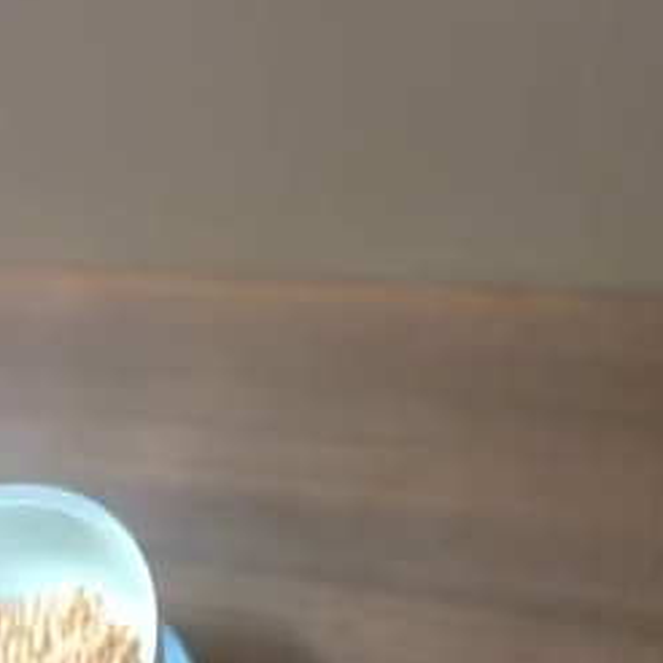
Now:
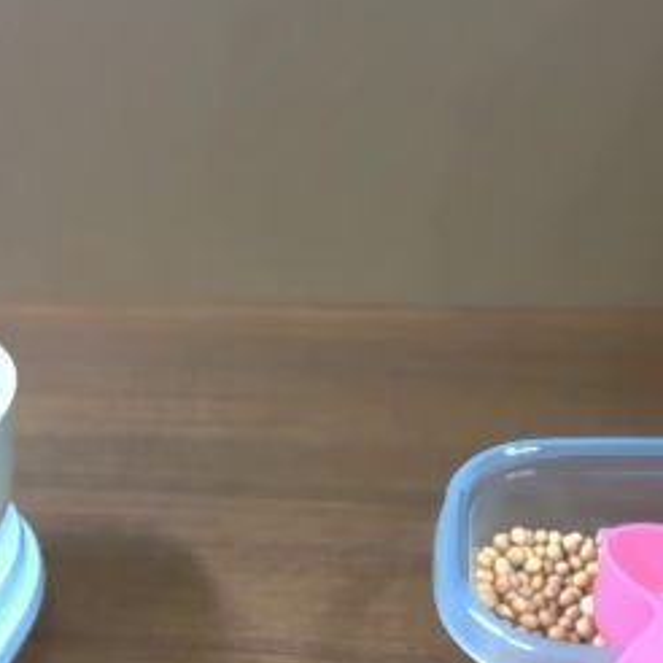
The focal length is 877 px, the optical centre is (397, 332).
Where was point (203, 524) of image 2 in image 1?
[340, 632]
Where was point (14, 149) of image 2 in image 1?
[115, 141]
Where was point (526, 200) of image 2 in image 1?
out of view
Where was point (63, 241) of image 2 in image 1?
[178, 222]
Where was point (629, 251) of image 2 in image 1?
out of view
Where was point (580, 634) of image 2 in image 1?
out of view
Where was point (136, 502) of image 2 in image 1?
[276, 596]
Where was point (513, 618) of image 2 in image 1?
out of view
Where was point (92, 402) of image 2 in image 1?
[226, 441]
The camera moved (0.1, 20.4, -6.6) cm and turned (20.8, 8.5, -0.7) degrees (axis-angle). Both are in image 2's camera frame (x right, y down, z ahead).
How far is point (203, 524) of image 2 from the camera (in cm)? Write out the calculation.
Match in image 1: (340, 632)
Lens distortion: small
Corrected for the turn = (340, 632) rotated by (-20.8, -8.5, 0.7) degrees = (169, 1073)
Shift in y = 1073 − 524 = 549 px
Pixels from centre = 1073 − 332 = 741 px
Depth = (focal length × move down − pixels from centre × move ahead) / shift = (877 × 20.4 − 741 × (-6.6)) / 549 = (17890.8 − (-4890.6)) / 549 = 22781.4 / 549 = 41.5 cm
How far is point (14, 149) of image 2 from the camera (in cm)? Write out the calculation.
Match in image 1: (115, 141)
Lens distortion: small
Corrected for the turn = (115, 141) rotated by (-20.8, -8.5, 0.7) degrees = (-33, 458)
Shift in y = 458 − 149 = 309 px
Pixels from centre = 458 − 332 = 126 px
Depth = (focal length × move down − pixels from centre × move ahead) / shift = (877 × 20.4 − 126 × (-6.6)) / 309 = (17890.8 − (-831.6)) / 309 = 18722.4 / 309 = 60.6 cm
